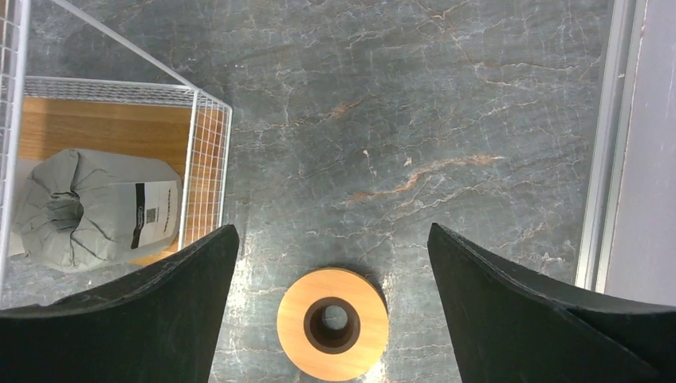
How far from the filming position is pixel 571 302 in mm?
67

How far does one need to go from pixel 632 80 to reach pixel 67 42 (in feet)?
2.160

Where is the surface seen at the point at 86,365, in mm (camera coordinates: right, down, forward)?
(-45, 31, 61)

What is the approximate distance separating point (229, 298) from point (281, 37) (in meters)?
0.314

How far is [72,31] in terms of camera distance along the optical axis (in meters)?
0.433

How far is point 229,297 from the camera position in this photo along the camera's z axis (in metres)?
0.407

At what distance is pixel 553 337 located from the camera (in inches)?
2.54

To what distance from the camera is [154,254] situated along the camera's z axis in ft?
1.238

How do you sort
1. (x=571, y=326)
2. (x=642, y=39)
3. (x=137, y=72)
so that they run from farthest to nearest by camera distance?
(x=137, y=72), (x=642, y=39), (x=571, y=326)

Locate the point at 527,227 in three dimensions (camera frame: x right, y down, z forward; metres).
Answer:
(0.204, 0.038, 0.366)

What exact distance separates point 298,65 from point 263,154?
0.364ft

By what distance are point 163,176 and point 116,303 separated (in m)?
0.324

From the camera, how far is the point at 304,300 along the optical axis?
1.213 ft

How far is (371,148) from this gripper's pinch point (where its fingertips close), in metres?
0.249

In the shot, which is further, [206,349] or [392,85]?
[392,85]

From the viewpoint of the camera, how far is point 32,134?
439 millimetres

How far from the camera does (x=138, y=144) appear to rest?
0.411 m

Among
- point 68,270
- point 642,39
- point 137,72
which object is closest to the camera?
point 68,270

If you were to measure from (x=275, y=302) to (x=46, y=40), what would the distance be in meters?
0.443

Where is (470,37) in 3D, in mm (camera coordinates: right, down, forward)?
(146, -168, 372)

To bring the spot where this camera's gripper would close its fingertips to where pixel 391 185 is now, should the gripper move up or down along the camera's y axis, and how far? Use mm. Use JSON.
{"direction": "up", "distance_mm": 25}

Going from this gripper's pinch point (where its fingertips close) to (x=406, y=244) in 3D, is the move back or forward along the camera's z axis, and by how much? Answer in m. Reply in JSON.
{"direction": "forward", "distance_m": 0.232}

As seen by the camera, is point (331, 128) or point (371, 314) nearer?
point (371, 314)

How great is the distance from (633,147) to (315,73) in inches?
13.26

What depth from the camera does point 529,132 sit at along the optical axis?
0.365 metres

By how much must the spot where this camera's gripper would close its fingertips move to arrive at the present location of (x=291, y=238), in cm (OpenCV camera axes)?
(-5.0, 3.6, 24.8)
